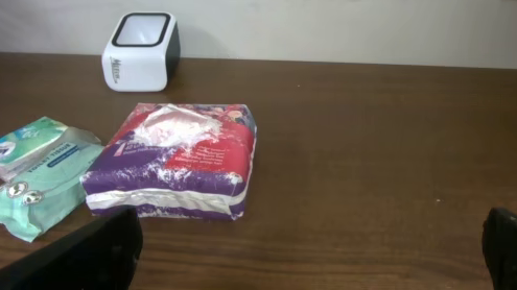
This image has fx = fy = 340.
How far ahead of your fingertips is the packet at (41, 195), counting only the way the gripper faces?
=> about 144 mm
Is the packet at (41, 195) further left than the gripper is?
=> yep
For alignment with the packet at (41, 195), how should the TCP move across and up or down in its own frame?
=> left by 220 mm, then down by 114 mm
